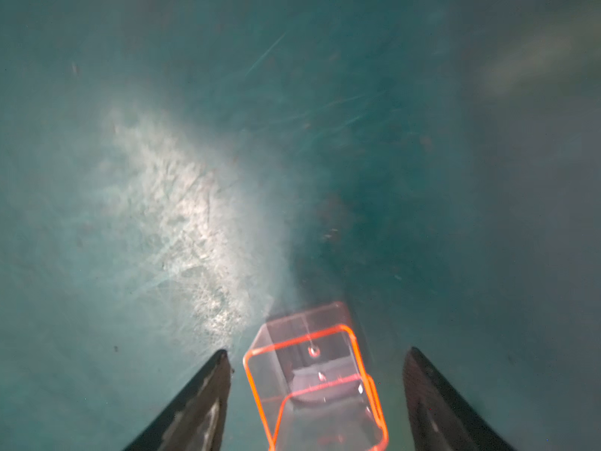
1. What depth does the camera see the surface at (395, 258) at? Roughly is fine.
13 centimeters
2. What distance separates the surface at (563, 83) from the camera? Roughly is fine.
11 centimeters
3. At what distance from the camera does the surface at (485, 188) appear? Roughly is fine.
12 centimeters
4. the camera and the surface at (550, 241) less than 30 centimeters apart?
yep
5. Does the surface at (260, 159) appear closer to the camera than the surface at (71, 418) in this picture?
yep
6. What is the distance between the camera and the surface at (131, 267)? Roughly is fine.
14 centimeters
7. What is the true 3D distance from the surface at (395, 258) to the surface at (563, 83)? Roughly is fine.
11 centimeters
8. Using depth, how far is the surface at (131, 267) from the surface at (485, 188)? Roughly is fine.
18 centimeters
